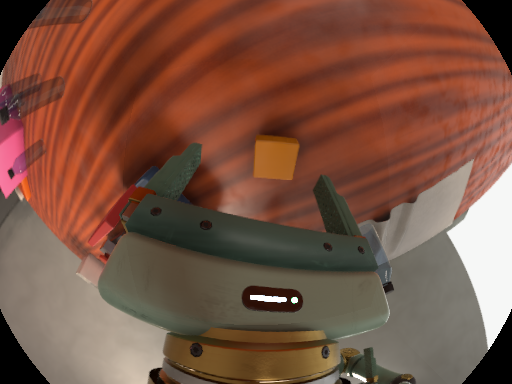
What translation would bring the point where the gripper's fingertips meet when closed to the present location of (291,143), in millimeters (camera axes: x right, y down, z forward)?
(31, -26, 11)

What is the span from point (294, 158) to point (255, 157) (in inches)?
1.60

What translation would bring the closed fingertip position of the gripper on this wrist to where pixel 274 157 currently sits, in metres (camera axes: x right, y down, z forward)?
(0.014, -0.014, 0.021)

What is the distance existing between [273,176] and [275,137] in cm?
4.3

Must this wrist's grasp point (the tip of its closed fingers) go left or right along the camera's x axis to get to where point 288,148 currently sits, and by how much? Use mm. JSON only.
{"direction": "right", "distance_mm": 28}

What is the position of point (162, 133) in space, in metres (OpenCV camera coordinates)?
(-0.113, -0.071, 0.175)

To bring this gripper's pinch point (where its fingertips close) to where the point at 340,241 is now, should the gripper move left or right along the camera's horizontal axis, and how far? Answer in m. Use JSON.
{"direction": "right", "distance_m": 0.034}

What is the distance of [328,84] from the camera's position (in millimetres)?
135

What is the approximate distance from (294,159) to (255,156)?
0.041m

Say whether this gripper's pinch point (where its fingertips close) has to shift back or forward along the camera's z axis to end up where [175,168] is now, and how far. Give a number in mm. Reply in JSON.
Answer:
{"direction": "back", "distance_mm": 50}

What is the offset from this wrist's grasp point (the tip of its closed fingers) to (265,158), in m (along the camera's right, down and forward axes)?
(0.005, -0.013, 0.022)

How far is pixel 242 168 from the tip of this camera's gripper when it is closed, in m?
0.056

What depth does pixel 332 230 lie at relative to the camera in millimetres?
111

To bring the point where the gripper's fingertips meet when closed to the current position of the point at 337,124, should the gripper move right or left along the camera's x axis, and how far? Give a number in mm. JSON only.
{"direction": "right", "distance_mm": 84}

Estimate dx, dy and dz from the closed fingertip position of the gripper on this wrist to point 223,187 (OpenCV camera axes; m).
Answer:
(-0.048, 0.016, 0.071)

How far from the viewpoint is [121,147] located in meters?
0.185

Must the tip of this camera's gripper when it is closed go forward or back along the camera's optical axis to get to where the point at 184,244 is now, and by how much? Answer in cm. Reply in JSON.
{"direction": "back", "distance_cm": 10.0}

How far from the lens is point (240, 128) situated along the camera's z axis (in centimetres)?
17.2

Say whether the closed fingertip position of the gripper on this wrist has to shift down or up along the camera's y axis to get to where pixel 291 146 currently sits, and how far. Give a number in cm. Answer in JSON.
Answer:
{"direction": "up", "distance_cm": 2.4}

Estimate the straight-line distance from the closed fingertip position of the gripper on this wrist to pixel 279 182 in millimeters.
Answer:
68
